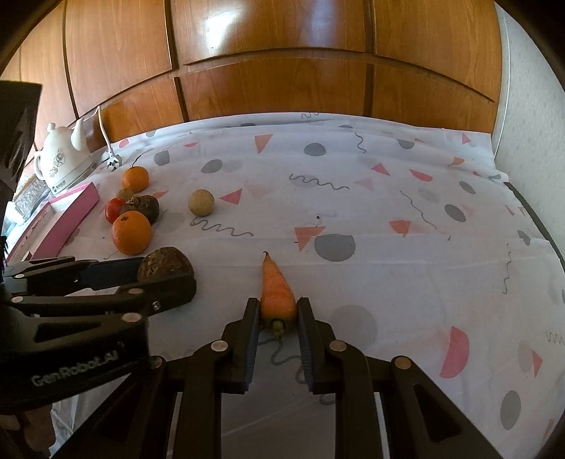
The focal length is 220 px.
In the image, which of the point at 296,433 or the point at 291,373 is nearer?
the point at 296,433

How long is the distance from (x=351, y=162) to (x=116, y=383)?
31.6cm

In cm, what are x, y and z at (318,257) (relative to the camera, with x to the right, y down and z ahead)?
(2.9, 0.8, 15.1)

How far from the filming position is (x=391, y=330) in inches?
4.19

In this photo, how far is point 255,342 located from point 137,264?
0.10 metres

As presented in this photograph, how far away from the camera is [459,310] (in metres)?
0.10

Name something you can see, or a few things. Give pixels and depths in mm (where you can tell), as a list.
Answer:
- white kettle (63,162)
- orange carrot (276,293): 115 mm

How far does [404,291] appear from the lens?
0.406 ft

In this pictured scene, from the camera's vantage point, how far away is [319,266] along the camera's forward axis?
0.14 metres

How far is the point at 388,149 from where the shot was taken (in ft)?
0.81

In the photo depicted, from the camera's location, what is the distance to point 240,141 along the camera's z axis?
0.884ft

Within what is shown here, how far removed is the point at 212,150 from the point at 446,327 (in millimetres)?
325

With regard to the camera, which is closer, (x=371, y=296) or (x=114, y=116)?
(x=371, y=296)

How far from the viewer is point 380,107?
33.6 centimetres

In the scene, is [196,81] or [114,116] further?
[114,116]

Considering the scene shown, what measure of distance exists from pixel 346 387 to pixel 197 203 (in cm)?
18.2

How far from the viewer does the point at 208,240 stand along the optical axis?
0.17 m

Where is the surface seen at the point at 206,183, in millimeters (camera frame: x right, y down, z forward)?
(-84, -74, 239)
